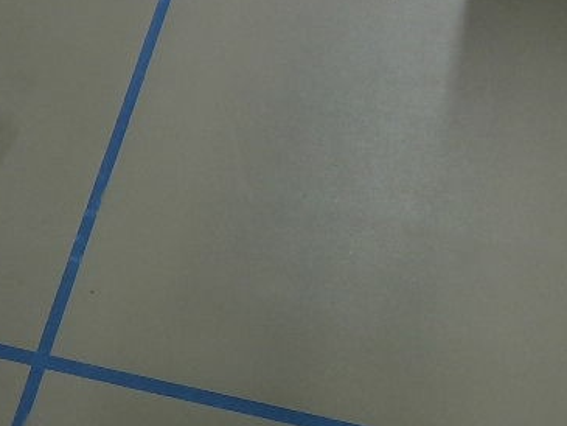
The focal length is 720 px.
### Checking: how far is the spot at column 145, row 72 from my camera right now in cm?
59.5 cm

### Checking: how far is the spot at column 550, row 129 from my camera right now in cm?
56.9 cm

### Checking: how far is the spot at column 308, row 356 from my camera right now in cm?
50.1 cm

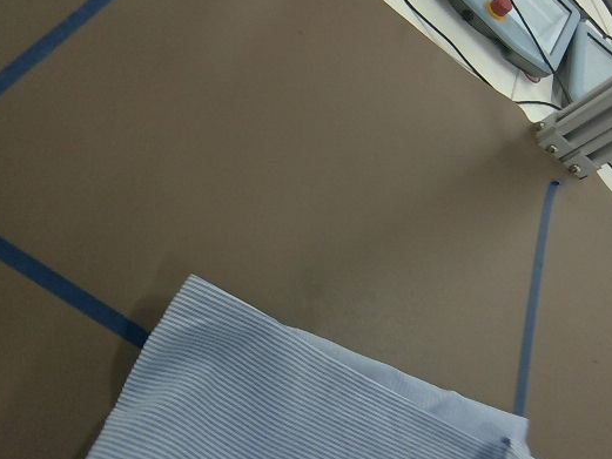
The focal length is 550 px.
### Checking: how far is the spot at column 532, row 170 from my camera right now in cm?
53.0 cm

### Checking: how far is the spot at column 134, row 95 from my camera right now in cm?
34.6 cm

### Checking: how far is the spot at column 132, row 103 from my camera right now in cm?
34.3 cm

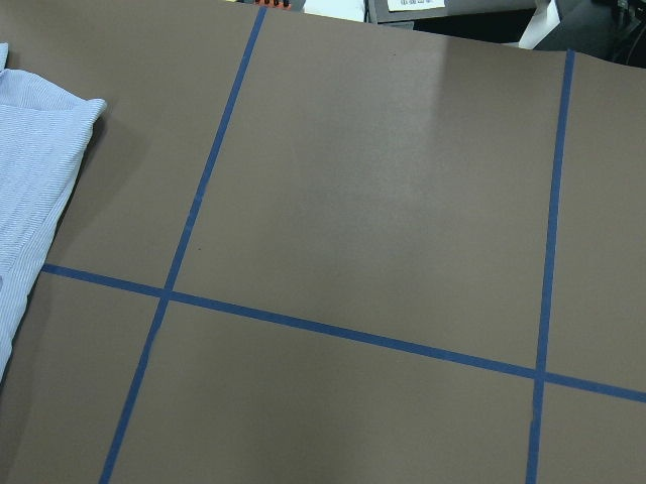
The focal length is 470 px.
### Checking: how far is the spot at column 582, row 462 from my camera right now in cm?
44.9 cm

### Checking: how far is the spot at column 462, row 400 from my camera right now in cm?
46.8 cm

### Checking: how far is the spot at column 46, row 50 from my camera right now in cm?
60.9 cm

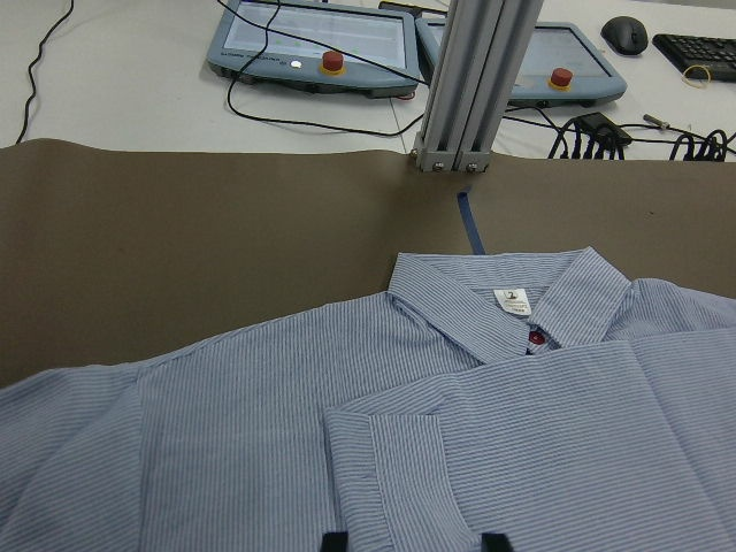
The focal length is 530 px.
### Checking: how far is the spot at column 461, row 346 from my camera right now in cm?
36.8 cm

### Checking: how far is the spot at column 339, row 346 from my camera right now in cm?
35.6 cm

### Checking: how far is the spot at column 215, row 303 from my camera right now in cm?
37.0 cm

